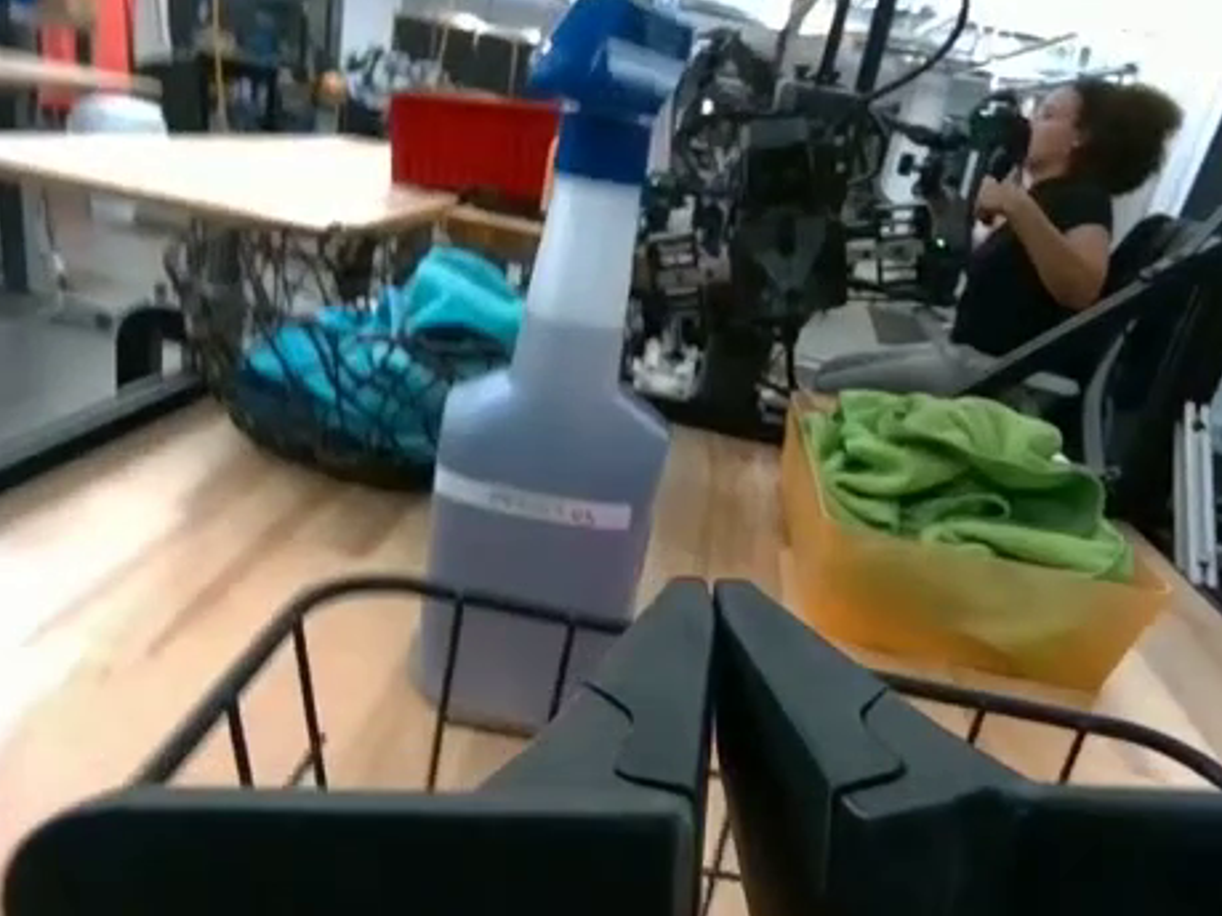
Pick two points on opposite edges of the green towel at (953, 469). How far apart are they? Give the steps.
True span ≈ 17.9 cm
Opposite edges: (811, 440), (1103, 501)
Span in pixels = √((1103 − 811)² + (501 − 440)²) = 298 px
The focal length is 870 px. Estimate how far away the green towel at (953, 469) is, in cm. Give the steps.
Depth = focal length × true span / span in pixels = 870 × 17.9 / 298 = 52.3 cm
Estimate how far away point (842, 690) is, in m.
0.07
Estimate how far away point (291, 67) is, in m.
4.59
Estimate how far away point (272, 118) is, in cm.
465.5
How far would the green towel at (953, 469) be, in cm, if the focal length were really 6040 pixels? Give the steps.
Depth = focal length × true span / span in pixels = 6040 × 17.9 / 298 = 362.8 cm
